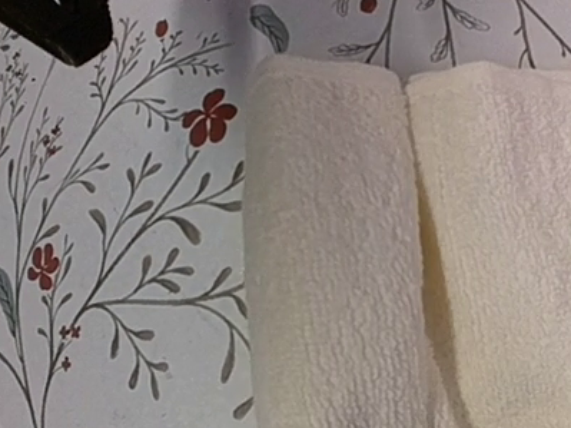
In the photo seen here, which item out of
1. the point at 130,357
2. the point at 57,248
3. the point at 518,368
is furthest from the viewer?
the point at 57,248

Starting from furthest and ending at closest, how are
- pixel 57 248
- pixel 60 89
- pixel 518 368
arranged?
pixel 60 89 → pixel 57 248 → pixel 518 368

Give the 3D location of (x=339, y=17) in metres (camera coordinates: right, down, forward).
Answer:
(0.017, -0.065, 0.151)

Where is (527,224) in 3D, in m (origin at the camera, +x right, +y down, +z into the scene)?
(0.053, 0.002, 0.098)

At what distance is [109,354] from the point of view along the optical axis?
13.8 centimetres

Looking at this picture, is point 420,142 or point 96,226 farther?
point 96,226

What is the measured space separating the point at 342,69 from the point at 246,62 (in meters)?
0.053

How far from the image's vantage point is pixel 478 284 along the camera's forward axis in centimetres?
9.8

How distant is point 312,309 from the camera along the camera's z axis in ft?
0.299

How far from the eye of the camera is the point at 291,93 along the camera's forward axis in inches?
4.21

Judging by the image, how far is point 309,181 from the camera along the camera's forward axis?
3.93 inches

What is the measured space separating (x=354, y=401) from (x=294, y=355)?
14mm

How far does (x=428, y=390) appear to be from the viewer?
0.091 meters

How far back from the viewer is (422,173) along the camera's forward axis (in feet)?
0.350

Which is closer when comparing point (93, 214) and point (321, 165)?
point (321, 165)

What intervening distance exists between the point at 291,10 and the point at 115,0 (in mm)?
85

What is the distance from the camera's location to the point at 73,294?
0.489 feet

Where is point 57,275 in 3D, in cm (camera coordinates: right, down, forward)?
(-7.8, 2.0, 15.3)

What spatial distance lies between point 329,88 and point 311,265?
1.63 inches

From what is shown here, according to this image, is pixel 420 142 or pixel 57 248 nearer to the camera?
pixel 420 142

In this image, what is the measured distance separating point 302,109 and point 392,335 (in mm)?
52

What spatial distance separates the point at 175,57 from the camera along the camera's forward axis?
0.167 metres

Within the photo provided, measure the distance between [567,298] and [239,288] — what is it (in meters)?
0.084
